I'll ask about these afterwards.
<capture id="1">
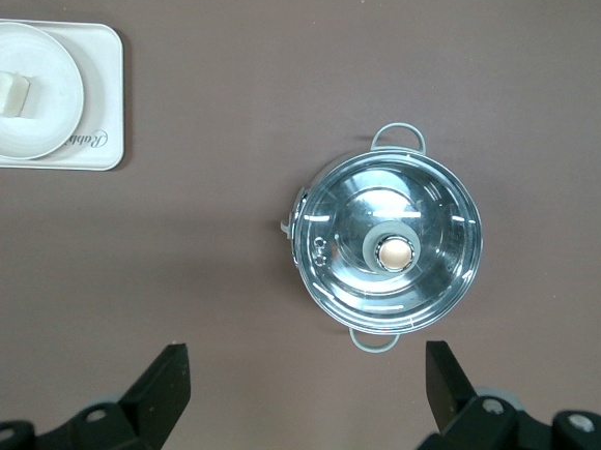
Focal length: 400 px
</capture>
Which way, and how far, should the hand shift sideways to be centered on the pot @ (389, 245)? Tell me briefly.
77 mm right, roughly.
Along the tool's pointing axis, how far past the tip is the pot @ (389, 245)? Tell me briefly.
Approximately 298 mm.
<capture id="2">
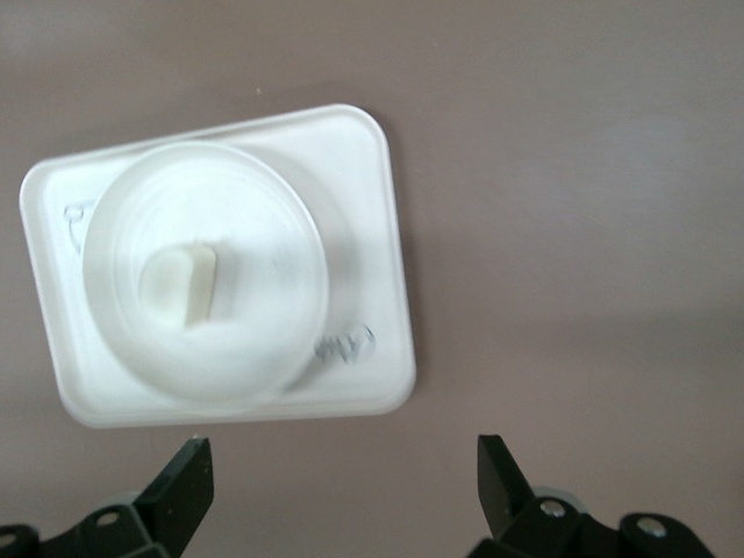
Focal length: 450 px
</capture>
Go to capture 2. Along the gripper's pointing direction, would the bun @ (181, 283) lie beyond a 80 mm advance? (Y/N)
Y
